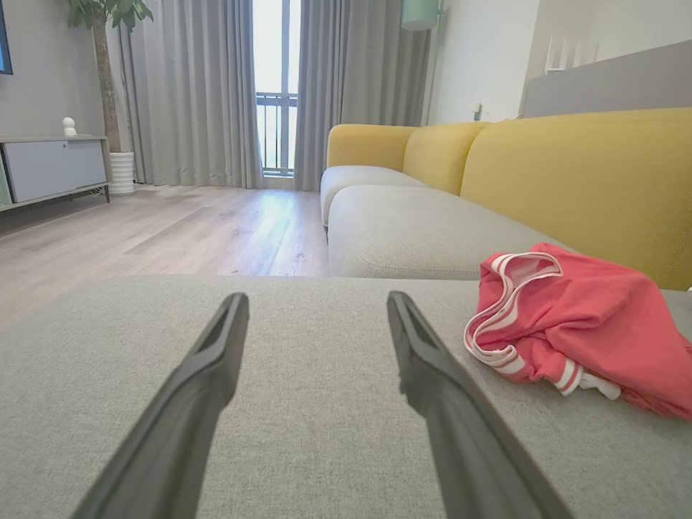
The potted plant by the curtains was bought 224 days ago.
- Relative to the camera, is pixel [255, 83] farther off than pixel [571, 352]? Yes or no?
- yes
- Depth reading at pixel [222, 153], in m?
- 3.67m from the camera.
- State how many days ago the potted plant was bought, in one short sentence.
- The potted plant was bought 224 days ago.
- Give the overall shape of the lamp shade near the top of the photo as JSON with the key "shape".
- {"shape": "cylindrical"}
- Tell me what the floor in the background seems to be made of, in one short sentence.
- The floor seems to be made of light wood or wood-look planks.
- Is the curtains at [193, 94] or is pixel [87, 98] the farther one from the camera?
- The curtains at [193, 94], I'd say.
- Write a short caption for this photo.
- Gripper over a living room sofa
